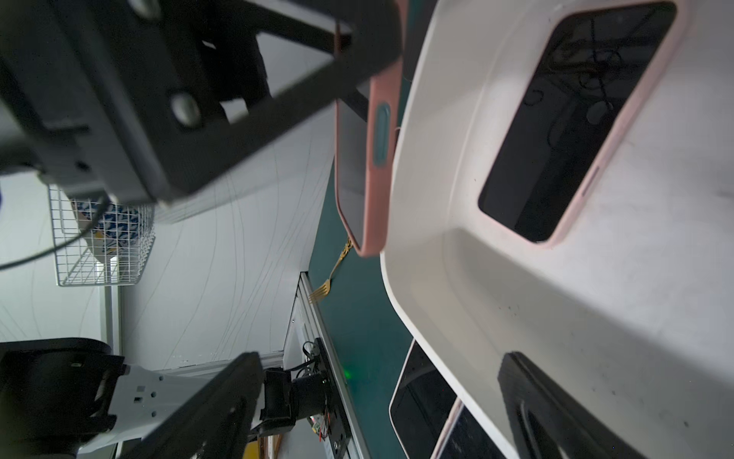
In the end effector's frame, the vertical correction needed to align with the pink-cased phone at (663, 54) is 103 mm up.
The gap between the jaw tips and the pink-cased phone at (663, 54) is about 220 mm.
